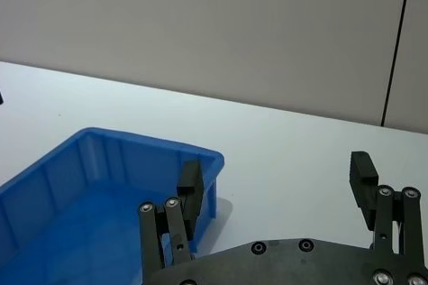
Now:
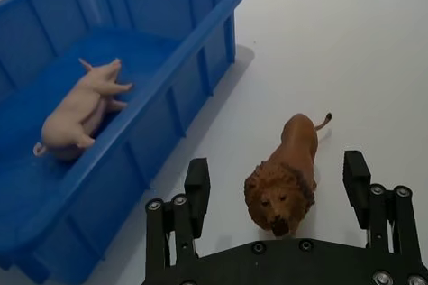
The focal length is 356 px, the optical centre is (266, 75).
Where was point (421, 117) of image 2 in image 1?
hidden
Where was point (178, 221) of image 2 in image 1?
on the gripper
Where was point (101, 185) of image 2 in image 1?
out of view
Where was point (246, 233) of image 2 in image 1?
out of view
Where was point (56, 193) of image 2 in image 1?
out of view
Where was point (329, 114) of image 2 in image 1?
hidden
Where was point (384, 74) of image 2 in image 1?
[343, 223]
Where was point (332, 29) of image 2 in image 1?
[299, 178]
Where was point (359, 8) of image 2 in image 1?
[322, 157]
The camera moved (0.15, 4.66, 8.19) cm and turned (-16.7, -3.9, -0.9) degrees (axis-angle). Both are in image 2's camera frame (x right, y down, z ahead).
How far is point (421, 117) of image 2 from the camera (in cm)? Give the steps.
Match in image 1: hidden, so can't triangulate
Estimated depth ≈ 28.6 cm
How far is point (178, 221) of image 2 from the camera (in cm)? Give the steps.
Match in image 1: it moves with the camera, so can't triangulate
Estimated depth ≈ 13.9 cm
